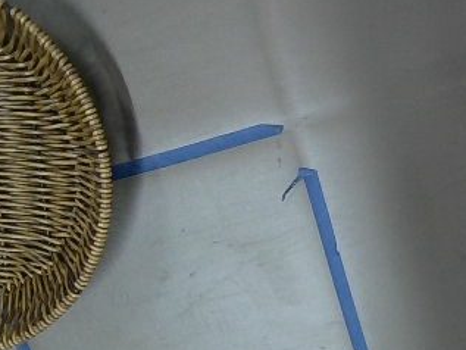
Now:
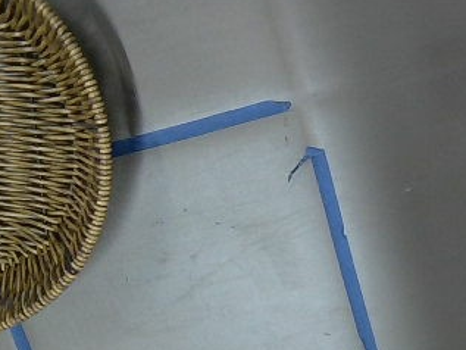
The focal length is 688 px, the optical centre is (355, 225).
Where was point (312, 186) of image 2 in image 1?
[305, 205]
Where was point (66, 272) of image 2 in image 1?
[70, 292]
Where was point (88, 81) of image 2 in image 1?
[89, 109]
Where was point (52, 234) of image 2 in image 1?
[56, 255]
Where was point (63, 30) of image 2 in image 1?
[65, 61]
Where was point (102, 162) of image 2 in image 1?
[102, 186]
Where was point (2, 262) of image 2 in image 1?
[8, 282]
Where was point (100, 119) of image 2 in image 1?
[101, 145]
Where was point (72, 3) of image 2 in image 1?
[73, 34]
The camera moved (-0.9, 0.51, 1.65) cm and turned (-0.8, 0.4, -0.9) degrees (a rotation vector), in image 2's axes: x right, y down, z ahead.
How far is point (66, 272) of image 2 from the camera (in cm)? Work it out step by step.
Match in image 1: (70, 292)
Lens distortion: small
Corrected for the turn = (70, 292) rotated by (0.8, -0.4, 0.9) degrees = (64, 278)
Shift in y = 278 - 272 = 6 px, too small to triangulate
Estimated depth ≈ 43.6 cm
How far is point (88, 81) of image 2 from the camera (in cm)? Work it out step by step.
Match in image 1: (89, 109)
Lens distortion: small
Corrected for the turn = (89, 109) rotated by (0.8, -0.4, 0.9) degrees = (85, 95)
Shift in y = 95 - 81 = 14 px
Pixels from centre = 95 - 225 = -130 px
Depth = (focal length * move down - pixels from centre * move ahead) / shift = (688 * 0.51 - (-130) * 1.65) / 14 = (350.88 - (-214.5)) / 14 = 565.38 / 14 = 40.4 cm
